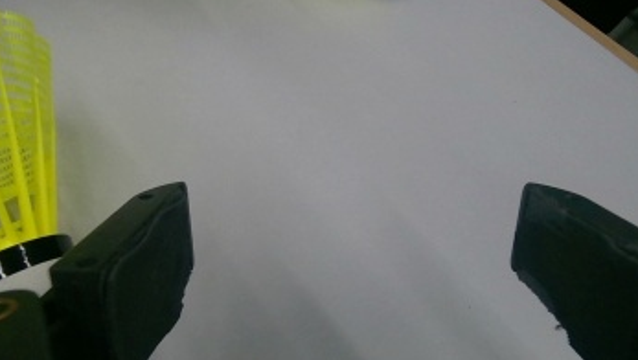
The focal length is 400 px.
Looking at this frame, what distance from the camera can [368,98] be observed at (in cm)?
20.4

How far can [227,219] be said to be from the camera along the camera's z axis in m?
0.142

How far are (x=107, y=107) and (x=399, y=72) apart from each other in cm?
15.1

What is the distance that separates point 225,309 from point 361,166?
84 mm

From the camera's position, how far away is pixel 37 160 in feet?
0.336

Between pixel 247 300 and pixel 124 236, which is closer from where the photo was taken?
pixel 124 236

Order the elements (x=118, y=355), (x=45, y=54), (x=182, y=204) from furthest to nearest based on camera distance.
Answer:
(x=45, y=54) → (x=182, y=204) → (x=118, y=355)

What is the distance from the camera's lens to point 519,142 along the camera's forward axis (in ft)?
0.729

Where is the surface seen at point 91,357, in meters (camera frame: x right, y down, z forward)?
(-0.035, 0.027, 0.061)

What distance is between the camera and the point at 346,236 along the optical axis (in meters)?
0.153

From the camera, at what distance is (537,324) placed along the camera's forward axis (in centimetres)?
15.6

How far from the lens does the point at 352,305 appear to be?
137mm

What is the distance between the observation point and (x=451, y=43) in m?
0.264

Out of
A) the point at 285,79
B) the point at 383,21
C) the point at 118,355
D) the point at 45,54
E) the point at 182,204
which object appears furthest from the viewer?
the point at 383,21

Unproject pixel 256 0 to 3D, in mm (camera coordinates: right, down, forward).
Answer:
(-35, -102, 225)

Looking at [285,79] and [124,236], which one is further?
[285,79]

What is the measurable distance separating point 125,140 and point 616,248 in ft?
0.487

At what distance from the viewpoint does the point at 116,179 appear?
0.451 ft

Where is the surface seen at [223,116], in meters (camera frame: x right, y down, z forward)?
(-0.040, -0.027, 0.168)

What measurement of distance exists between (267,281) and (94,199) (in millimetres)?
63

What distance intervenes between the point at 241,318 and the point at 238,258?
0.80 inches

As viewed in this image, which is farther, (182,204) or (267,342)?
(267,342)

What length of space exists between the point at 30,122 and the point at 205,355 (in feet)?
0.259
